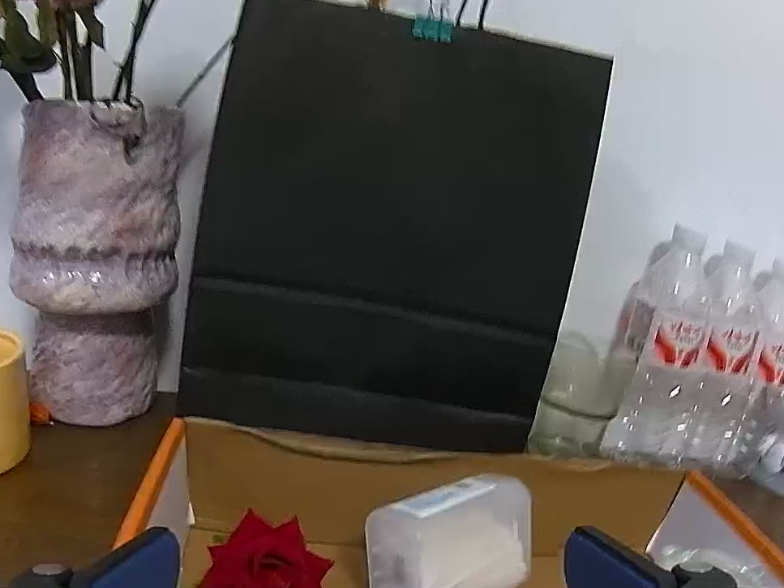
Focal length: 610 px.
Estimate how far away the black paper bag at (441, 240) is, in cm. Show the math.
Actual size ≈ 25.0 cm
Edge pixels: (203, 198), (573, 264)
Apparent size = √((573 − 203)² + (264 − 198)²) = 376 px
Depth = focal length × actual size ÷ apparent size = 610 × 25.0 ÷ 376 = 40.6 cm
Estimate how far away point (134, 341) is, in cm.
43.6
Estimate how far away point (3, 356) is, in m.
0.372
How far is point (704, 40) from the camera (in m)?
0.434
